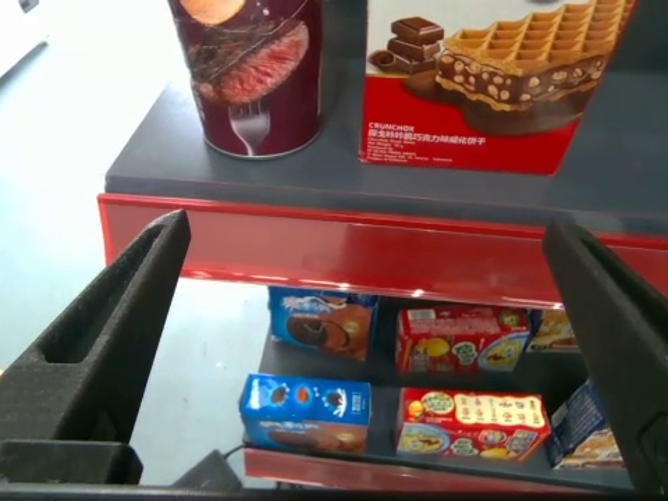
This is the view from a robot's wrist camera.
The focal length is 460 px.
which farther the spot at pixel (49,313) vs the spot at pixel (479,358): spot at pixel (49,313)
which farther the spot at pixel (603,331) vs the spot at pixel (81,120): spot at pixel (81,120)
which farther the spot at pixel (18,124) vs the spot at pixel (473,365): spot at pixel (18,124)
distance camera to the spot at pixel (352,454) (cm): 50.6
